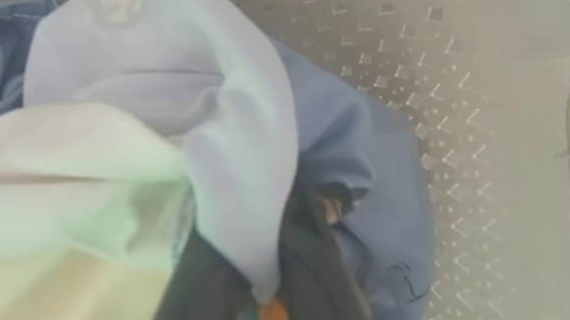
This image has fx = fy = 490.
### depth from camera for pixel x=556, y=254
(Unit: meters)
0.127 meters.

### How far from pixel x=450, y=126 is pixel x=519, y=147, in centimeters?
2.2 centimeters.

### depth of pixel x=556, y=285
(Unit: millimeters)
129 millimeters.

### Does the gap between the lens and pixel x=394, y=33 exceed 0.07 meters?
Yes.

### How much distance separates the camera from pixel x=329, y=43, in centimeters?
16.4 centimeters.

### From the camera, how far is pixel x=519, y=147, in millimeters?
128 millimeters.

